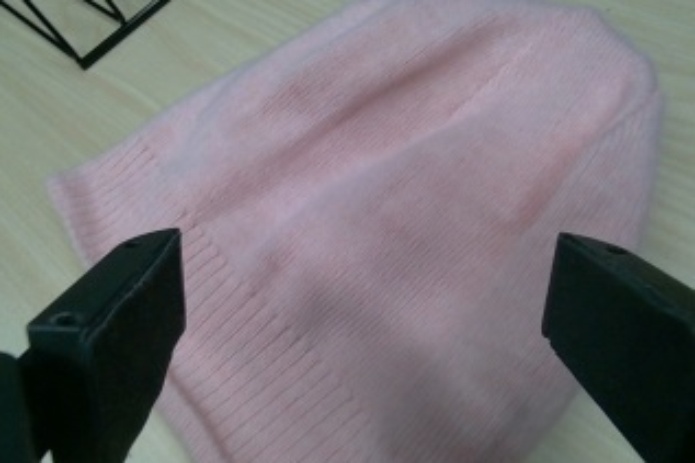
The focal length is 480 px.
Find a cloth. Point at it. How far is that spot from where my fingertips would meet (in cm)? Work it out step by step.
Where the fingertips would meet: pixel (354, 247), depth: about 11.2 cm
Cloth: pixel (371, 174), depth: about 16.8 cm
Ahead = object depth - fingertip depth = 16.8 - 11.2 = 5.6 cm
Right of the fingertips: about 1.0 cm
Down from the fingertips: about -2.2 cm
Distance = sqrt(ahead^2 + right^2 + down^2) = sqrt(5.6^2 + 1.0^2 + (-2.2)^2) = 6.1 cm
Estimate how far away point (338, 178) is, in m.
0.173
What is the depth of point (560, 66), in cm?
17.0
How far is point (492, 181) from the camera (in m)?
0.160
